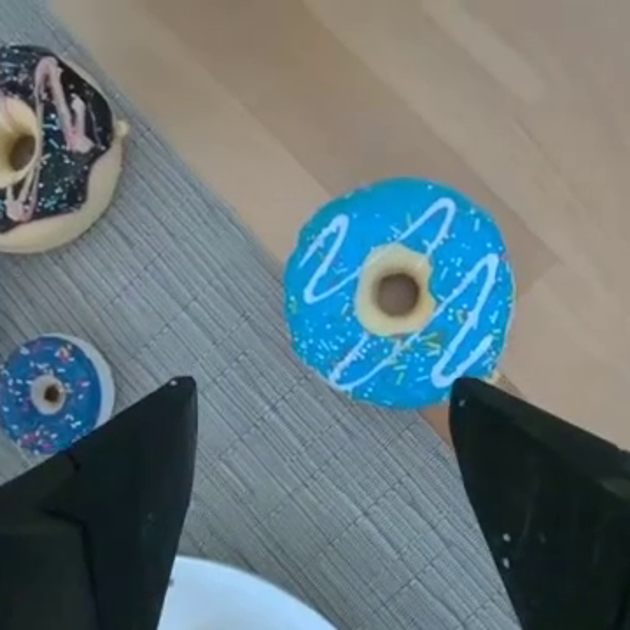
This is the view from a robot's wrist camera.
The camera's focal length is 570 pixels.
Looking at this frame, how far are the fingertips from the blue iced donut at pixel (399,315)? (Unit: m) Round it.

0.10

